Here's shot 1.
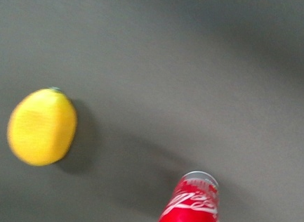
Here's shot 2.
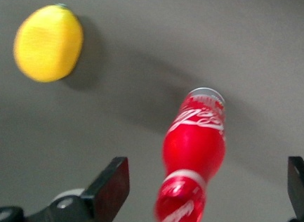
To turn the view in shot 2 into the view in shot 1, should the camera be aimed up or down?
up
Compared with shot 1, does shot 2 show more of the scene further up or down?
down
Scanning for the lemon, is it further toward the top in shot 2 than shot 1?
yes
